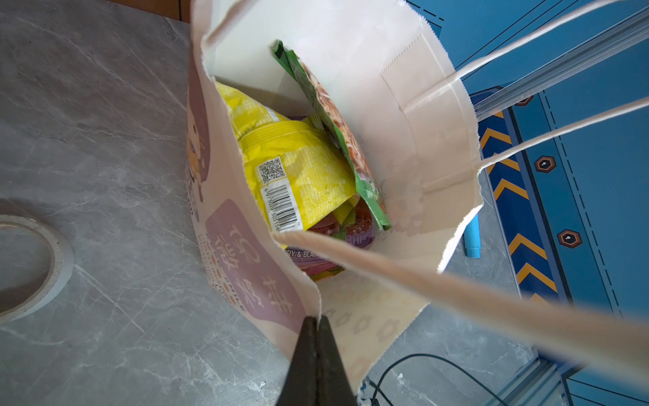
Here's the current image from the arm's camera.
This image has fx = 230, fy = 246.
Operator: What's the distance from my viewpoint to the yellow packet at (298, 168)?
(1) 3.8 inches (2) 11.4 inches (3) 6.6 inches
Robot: 3
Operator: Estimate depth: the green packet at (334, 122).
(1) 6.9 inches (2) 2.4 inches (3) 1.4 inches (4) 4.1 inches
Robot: 1
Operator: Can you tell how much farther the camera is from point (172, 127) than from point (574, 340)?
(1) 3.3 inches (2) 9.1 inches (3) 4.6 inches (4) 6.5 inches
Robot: 2
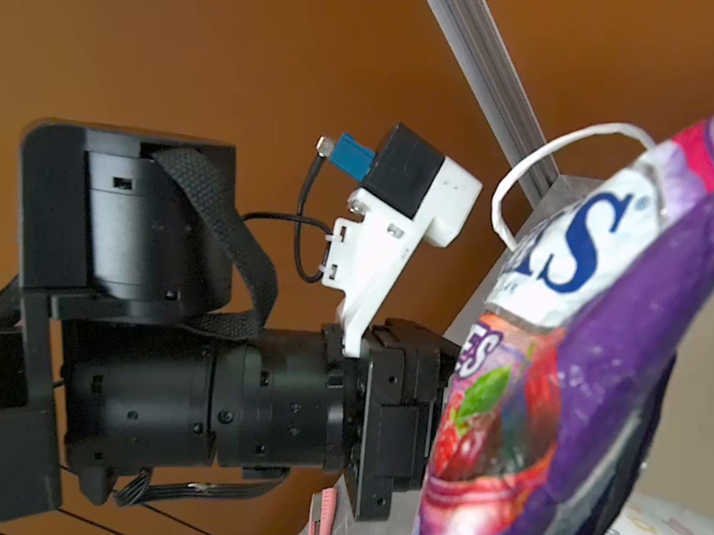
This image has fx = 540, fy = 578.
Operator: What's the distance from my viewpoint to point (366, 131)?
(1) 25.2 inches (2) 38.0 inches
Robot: 1
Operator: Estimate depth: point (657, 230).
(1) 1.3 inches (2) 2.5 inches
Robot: 2
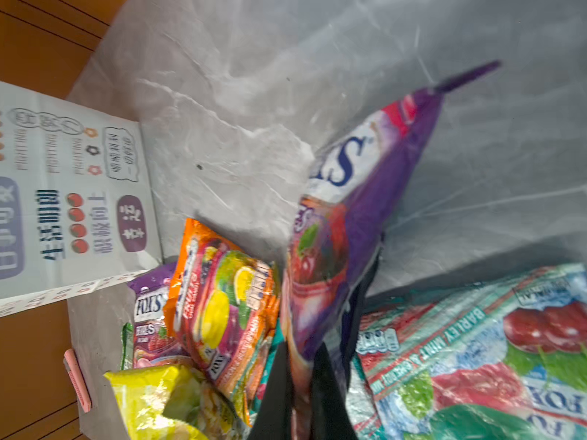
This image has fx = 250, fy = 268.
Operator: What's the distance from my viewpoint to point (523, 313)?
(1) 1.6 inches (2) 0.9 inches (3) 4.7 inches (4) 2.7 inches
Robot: 3
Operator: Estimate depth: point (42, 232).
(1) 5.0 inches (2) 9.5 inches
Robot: 2
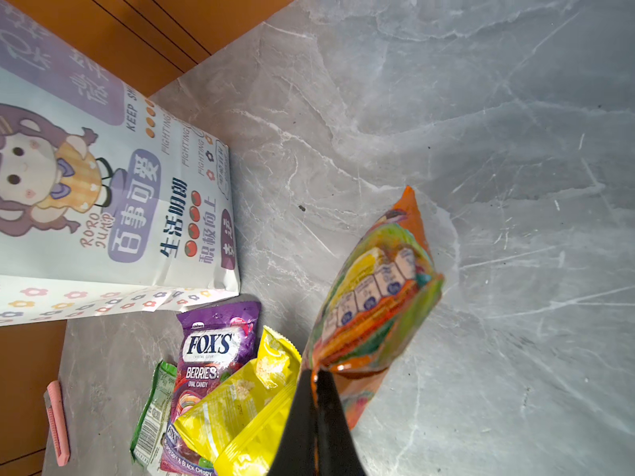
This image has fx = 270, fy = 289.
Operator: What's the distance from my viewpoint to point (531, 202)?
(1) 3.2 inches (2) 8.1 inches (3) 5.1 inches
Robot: 2
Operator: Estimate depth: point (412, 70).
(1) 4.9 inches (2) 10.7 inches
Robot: 2
